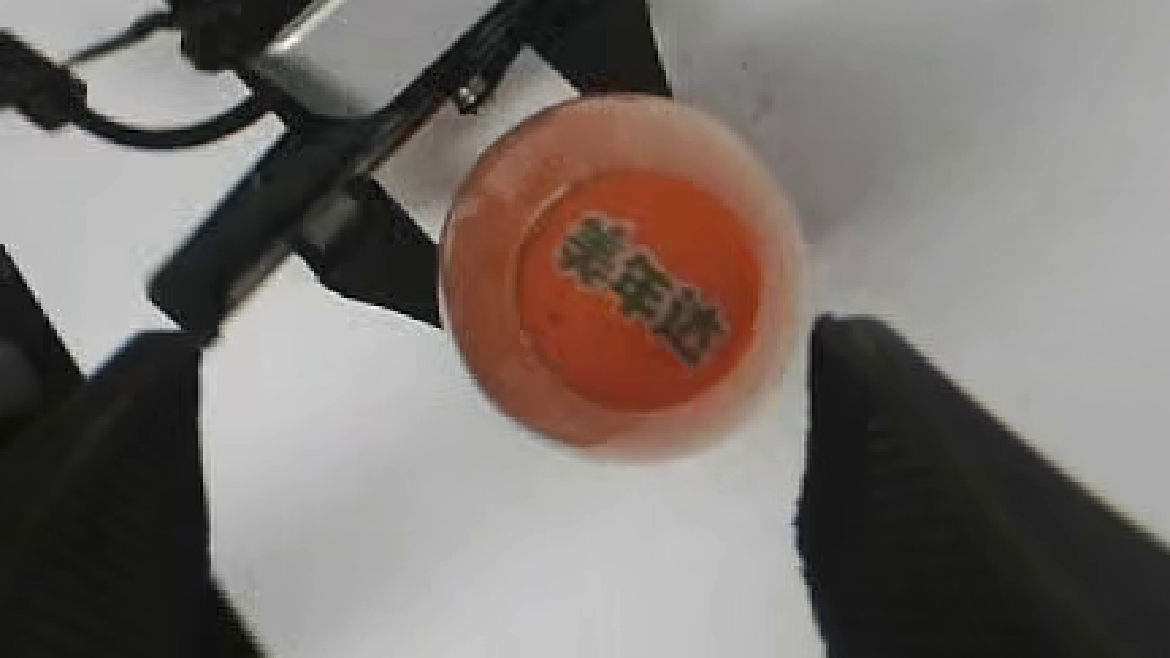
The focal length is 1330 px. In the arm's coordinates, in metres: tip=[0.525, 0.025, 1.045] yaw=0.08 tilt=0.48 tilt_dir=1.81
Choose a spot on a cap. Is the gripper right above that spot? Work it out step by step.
Cap: at (629, 266)
Going straight down, the gripper lands at: (535, 373)
Error right in the image ≈ 0.011 m
Error up in the image ≈ 0.013 m
Image right, in the arm's axes = (cos(yaw), sin(yaw)) = (cos(0.08), sin(0.08)) = (0.997, 0.080)
Image up, in the arm's axes = (-sin(yaw), cos(yaw)) = (-0.080, 0.997)
Move = error right × image right + error up × image up = 0.011 × (0.997, 0.080) + 0.013 × (-0.080, 0.997) = (0.010, 0.014) m
Target = tip + move = (0.525, 0.025) + (0.010, 0.014) = (0.535, 0.039) m
Distance to move = √(0.010² + 0.014²) = 0.017 m
Lined up (within 0.02 m)? 0.017 < 0.02, so yes
